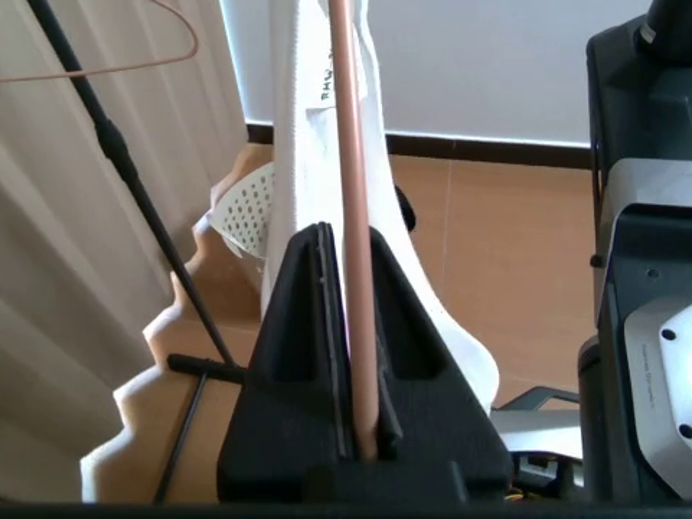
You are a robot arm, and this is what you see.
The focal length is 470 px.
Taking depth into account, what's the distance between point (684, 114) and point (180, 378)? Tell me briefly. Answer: approx 1175 mm
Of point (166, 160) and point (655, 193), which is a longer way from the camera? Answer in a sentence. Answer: Point (166, 160) is the farther one.
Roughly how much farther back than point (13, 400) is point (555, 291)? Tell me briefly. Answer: Approximately 577 mm.
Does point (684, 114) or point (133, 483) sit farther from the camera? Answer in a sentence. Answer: Point (133, 483) is farther.
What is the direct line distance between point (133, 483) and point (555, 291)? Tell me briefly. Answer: Roughly 1216 mm.
